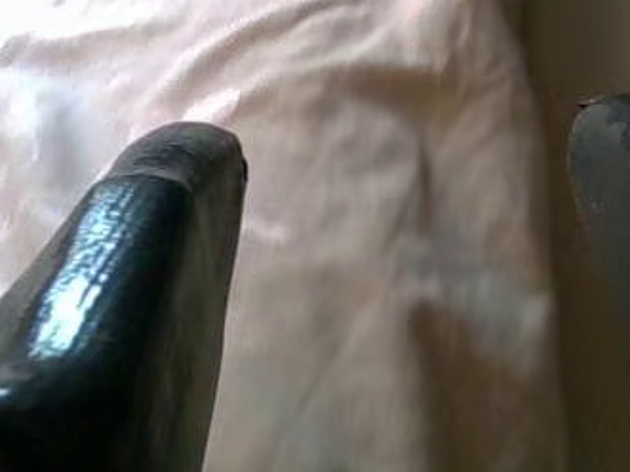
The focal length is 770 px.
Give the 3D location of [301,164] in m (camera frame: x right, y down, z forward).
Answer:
(-0.004, -0.021, 0.219)

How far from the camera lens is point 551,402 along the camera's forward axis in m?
0.20

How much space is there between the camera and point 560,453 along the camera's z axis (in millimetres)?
202

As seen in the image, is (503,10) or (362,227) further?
(503,10)

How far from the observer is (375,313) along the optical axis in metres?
0.19

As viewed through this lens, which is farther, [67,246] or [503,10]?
[503,10]

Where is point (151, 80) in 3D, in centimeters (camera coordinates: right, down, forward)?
(-5.4, -5.2, 25.7)

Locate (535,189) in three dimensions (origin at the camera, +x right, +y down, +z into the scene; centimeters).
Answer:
(6.9, -1.5, 23.2)

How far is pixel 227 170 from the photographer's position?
0.311 ft

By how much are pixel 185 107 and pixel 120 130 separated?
0.02 meters

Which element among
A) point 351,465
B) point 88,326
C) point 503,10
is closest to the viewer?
point 88,326

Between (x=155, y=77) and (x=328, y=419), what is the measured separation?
0.14 meters

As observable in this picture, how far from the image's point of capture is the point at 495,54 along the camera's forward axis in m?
0.24

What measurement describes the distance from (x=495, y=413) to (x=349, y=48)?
122 millimetres

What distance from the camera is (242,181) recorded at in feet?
0.36

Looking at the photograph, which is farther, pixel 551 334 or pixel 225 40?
pixel 225 40

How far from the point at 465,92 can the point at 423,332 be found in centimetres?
8.3

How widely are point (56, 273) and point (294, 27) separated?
20.3 centimetres

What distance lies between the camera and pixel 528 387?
0.656 feet

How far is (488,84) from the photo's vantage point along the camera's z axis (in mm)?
237

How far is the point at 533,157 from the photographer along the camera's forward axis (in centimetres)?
23.7

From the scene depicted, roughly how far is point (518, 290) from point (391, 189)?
0.150ft

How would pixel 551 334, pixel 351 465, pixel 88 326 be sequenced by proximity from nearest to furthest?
pixel 88 326 → pixel 351 465 → pixel 551 334
